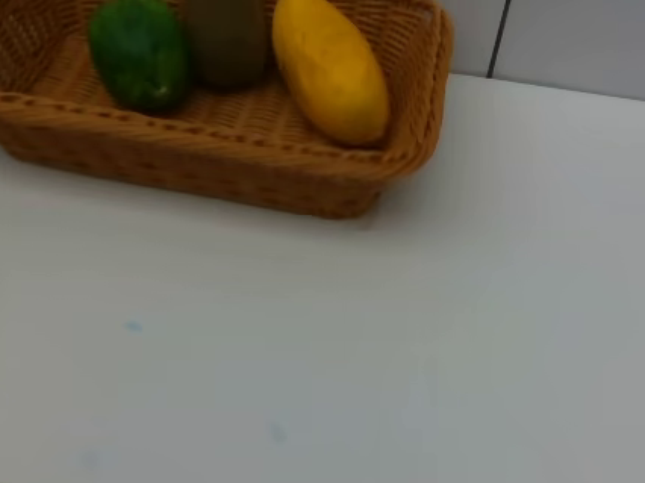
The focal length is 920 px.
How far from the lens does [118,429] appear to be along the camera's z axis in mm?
445

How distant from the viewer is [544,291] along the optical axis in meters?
0.54

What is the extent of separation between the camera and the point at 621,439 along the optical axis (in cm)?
46.7

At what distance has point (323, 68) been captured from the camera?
0.57 meters

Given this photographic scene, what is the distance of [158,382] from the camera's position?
467 mm

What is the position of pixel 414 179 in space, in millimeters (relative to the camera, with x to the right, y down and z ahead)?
(59, -40, 601)

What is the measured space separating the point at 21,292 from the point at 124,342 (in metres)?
0.07

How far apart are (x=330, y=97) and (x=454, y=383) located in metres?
0.20

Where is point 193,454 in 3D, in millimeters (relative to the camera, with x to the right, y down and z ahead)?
(-62, 102, 438)

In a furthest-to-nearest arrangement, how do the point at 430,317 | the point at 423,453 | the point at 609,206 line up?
the point at 609,206, the point at 430,317, the point at 423,453

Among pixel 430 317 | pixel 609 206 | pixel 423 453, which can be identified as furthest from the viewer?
pixel 609 206

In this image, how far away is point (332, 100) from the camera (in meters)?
0.57

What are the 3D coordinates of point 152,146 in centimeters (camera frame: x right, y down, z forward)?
(-9.7, -5.4, 52.9)

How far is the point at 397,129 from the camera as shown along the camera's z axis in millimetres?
585

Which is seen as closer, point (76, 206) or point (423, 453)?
point (423, 453)

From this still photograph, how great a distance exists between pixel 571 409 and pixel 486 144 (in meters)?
0.22

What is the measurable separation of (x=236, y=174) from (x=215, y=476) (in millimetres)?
185

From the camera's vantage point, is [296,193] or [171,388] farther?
[296,193]

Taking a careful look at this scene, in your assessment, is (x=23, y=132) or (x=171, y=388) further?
(x=23, y=132)

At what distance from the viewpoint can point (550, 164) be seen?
625 millimetres

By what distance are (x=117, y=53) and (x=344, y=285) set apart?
0.21 metres

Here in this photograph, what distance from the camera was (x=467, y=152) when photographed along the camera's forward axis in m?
0.63

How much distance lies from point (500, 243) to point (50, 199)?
0.897 feet
